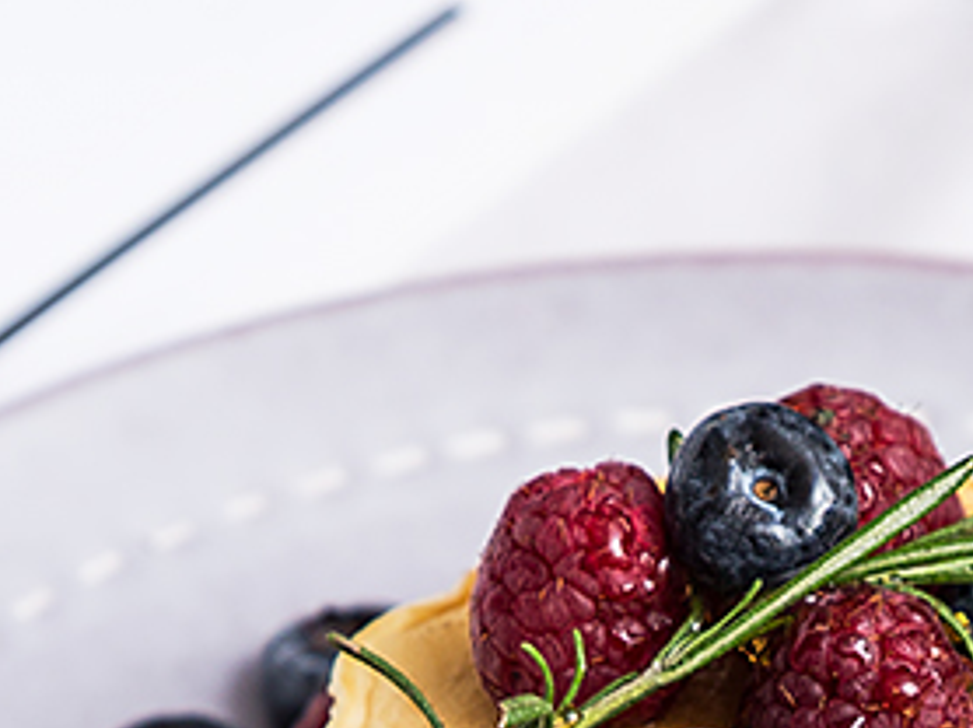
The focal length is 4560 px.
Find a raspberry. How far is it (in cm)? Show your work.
Pixel: (575, 582)
Edges: (498, 694), (649, 474)
Apparent size = sqrt((649 - 498)^2 + (694 - 474)^2) = 267 px
Real size ≈ 2.0 cm
Depth = focal length * real size / apparent size = 4560 * 2.0 / 267 = 34.2 cm
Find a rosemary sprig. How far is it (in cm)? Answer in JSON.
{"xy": [701, 645], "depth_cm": 34.2}
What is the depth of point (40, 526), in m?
0.428
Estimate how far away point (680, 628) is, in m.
0.350
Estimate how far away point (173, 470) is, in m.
0.434
